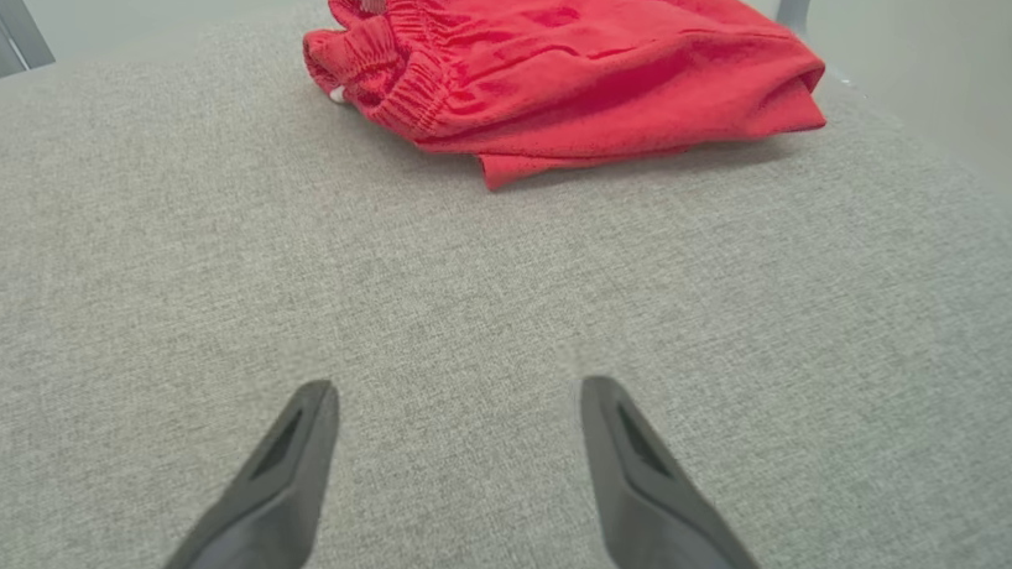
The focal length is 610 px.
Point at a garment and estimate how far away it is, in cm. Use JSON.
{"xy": [543, 48], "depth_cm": 22.4}
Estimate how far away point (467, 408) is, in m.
0.18
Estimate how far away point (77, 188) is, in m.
0.25
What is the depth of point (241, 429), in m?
0.18
